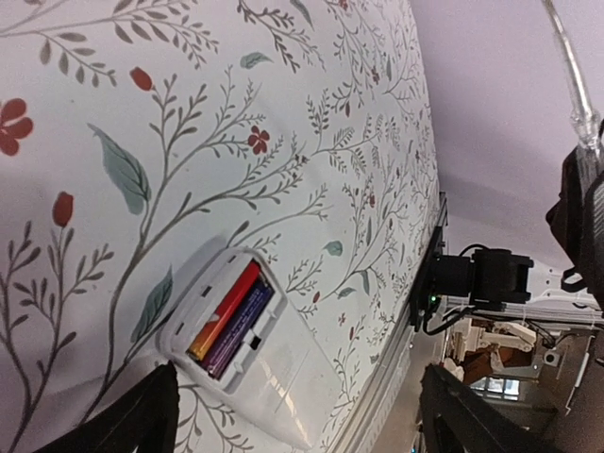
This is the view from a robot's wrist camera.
(1) Please tell me the depth of pixel (539, 335) as seen from the camera.
Solution: roughly 590 mm
(2) Which is nearer to us in this shot, pixel (497, 293) or pixel (329, 119)?
Solution: pixel (329, 119)
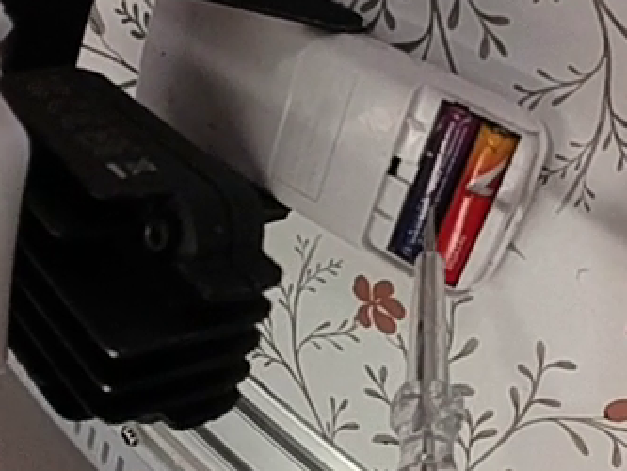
(3) Please tell me the depth of pixel (388, 2) as seen from the camera.
Solution: roughly 172 mm
(4) Which is nearer to us in this shot, pixel (447, 439) or pixel (181, 304)?
Solution: pixel (181, 304)
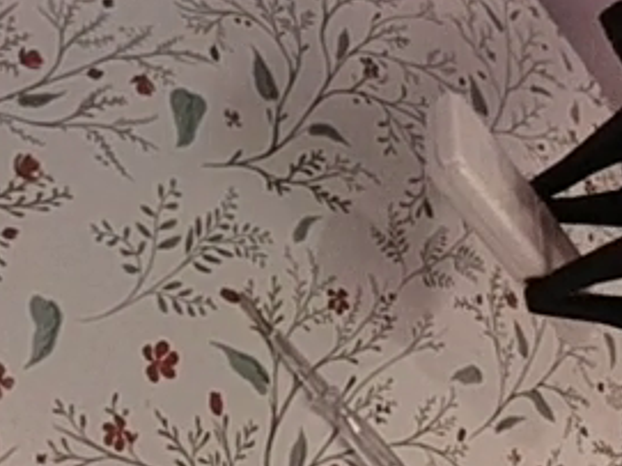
(5) Please tell me the depth of pixel (30, 138) as seen from the camera.
Solution: roughly 302 mm
(6) Which is nearer to us in this shot, pixel (88, 33) or pixel (72, 269)?
Solution: pixel (72, 269)
